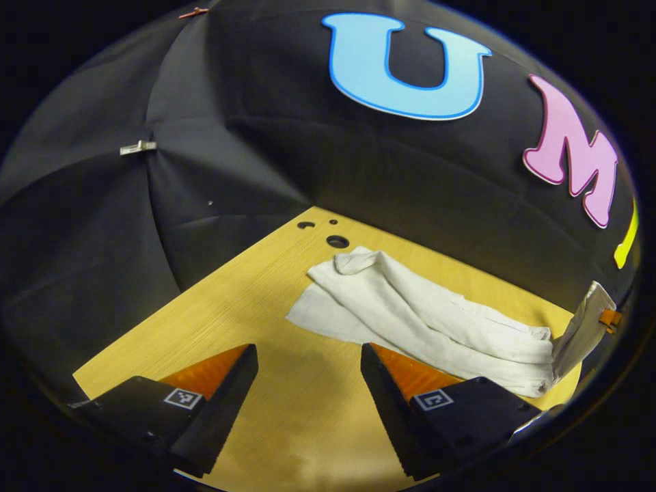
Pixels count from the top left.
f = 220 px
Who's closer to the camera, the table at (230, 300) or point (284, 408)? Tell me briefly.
Point (284, 408), by the look of it.
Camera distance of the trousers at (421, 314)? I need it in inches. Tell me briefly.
13.1 inches from the camera.
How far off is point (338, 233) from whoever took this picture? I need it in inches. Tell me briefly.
About 21.3 inches from the camera.
